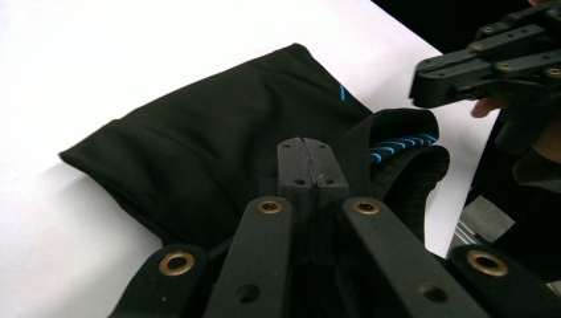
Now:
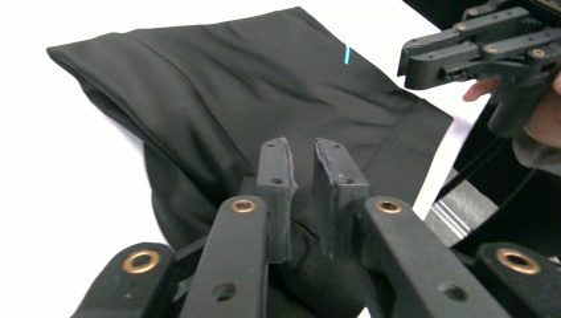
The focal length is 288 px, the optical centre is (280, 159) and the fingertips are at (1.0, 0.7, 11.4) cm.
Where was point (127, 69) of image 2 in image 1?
[131, 157]
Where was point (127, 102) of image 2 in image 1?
[134, 193]
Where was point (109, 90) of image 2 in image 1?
[116, 184]
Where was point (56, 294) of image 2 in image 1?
out of view
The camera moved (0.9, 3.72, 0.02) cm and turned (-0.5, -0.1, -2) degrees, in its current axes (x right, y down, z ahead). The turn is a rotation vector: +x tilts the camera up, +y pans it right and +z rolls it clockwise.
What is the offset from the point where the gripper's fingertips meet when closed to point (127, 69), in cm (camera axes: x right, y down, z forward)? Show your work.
Match in image 1: (131, 157)
Lens distortion: small
Without the rotation = (131, 157) rotated by (0.5, 0.1, 2) degrees = (132, 149)
Shift in y = 149 - 69 = 80 px
Pixels from centre = 149 - 159 = -10 px
Depth = (focal length * move down - pixels from centre * move ahead) / shift = (288 * 3.72 - (-10) * 0.02) / 80 = (1071.36 - (-0.2)) / 80 = 1071.56 / 80 = 13.4 cm
Right of the camera = (x - centre x) * depth / focal length = (127 - 280) * 13.4 / 288 = -7.1 cm
Down from the camera = (y - centre y) * depth / focal length = (69 - 159) * 13.4 / 288 = -4.2 cm
From the fingertips = (right, down, depth) - fingertips = (-7.1, -4.2, 13.4) - (1.0, 0.7, 11.4) = (-8.1, -4.9, 2.0) cm
Would closing now pinch that exact spot? no
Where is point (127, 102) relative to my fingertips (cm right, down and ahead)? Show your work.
Match in image 1: (134, 193)
Lens distortion: small
Without the rotation = (134, 193) rotated by (0.5, 0.1, 2) degrees = (134, 185)
Shift in y = 185 - 102 = 83 px
Pixels from centre = 185 - 159 = 26 px
Depth = (focal length * move down - pixels from centre * move ahead) / shift = (288 * 3.72 - 26 * 0.02) / 83 = (1071.36 - 0.52) / 83 = 1070.84 / 83 = 12.9 cm
Right of the camera = (x - centre x) * depth / focal length = (127 - 280) * 12.9 / 288 = -6.9 cm
Down from the camera = (y - centre y) * depth / focal length = (102 - 159) * 12.9 / 288 = -2.6 cm
From the fingertips = (right, down, depth) - fingertips = (-6.9, -2.6, 12.9) - (1.0, 0.7, 11.4) = (-7.9, -3.3, 1.5) cm
Would closing now pinch that exact spot? no
